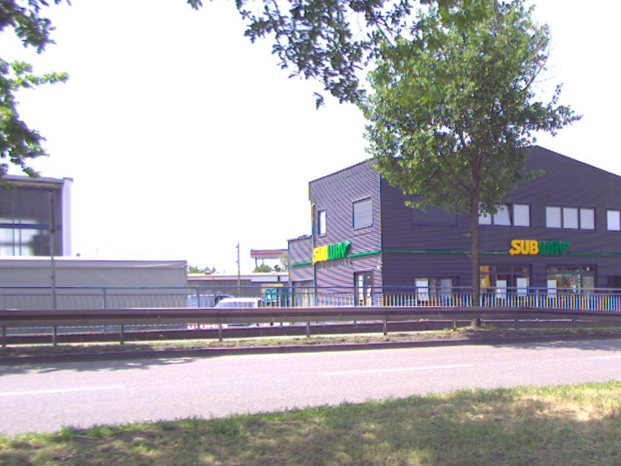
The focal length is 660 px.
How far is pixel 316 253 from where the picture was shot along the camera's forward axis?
110 ft

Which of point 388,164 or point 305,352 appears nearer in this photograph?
point 305,352

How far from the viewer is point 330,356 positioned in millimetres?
12029

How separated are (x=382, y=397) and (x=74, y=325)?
11069mm

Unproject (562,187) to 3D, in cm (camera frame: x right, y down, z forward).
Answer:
(1281, -225, 3249)

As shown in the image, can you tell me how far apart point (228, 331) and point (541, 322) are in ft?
27.2

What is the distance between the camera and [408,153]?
1582 cm

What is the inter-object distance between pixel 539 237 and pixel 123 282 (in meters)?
21.4

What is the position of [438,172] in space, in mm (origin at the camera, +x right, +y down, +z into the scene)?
(3171, -1437, 16137)

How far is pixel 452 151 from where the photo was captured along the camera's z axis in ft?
54.3

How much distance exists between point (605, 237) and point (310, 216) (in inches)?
621

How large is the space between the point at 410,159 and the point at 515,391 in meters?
10.1

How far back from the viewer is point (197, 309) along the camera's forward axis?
46.3ft

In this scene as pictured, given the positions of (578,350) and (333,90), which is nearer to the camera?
(333,90)

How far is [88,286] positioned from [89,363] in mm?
5961

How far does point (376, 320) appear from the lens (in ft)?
62.0

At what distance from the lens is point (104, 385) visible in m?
9.00

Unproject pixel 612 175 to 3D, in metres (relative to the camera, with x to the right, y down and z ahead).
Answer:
(16.21, -3.05, 33.98)

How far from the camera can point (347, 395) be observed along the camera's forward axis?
713 centimetres

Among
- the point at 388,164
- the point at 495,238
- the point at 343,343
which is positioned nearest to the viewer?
the point at 343,343

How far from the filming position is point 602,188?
3357 cm

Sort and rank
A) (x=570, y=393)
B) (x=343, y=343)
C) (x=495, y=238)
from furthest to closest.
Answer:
(x=495, y=238) → (x=343, y=343) → (x=570, y=393)

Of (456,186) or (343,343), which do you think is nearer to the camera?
(343,343)
